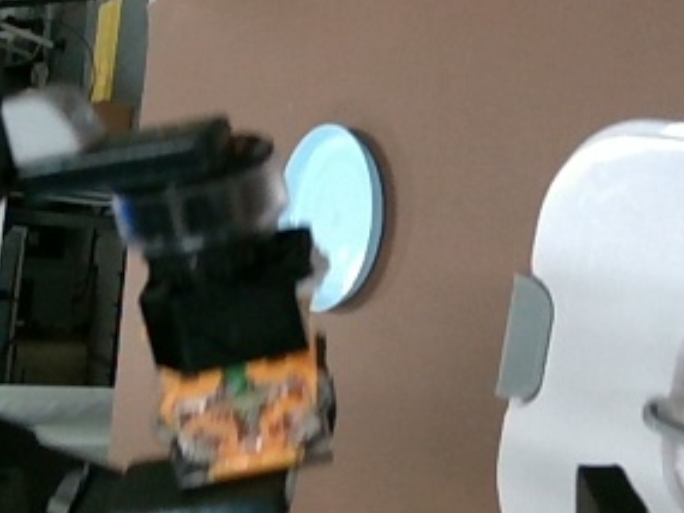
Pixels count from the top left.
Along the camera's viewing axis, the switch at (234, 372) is 168 mm out.
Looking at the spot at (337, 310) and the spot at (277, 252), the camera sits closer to the spot at (277, 252).
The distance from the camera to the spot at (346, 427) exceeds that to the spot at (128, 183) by 742 mm.
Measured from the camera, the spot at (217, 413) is 171 mm away.
